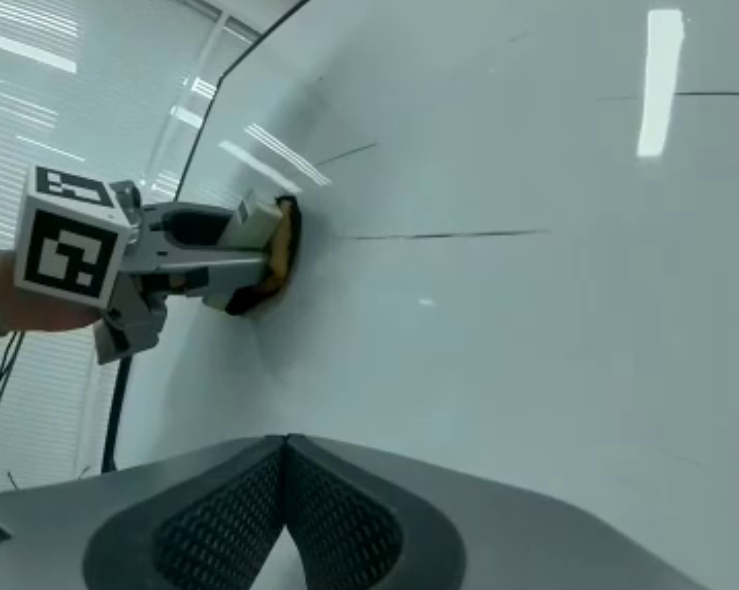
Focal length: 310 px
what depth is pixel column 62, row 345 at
58.9 cm.
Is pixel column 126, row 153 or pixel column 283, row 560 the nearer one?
Pixel column 283, row 560.
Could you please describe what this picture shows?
A hand-held gripper with black-and-white square markers presses a dark and yellowish eraser-like object against a glossy white board with a few dark lines on it, while another gripper's fingers are visible at the bottom.
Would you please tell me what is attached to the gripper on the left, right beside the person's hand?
A white cube with black-and-white markers
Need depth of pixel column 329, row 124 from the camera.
25.6 cm.
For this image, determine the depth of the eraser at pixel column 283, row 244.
23.3 cm.
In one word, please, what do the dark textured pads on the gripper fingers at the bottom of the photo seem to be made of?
Rubber
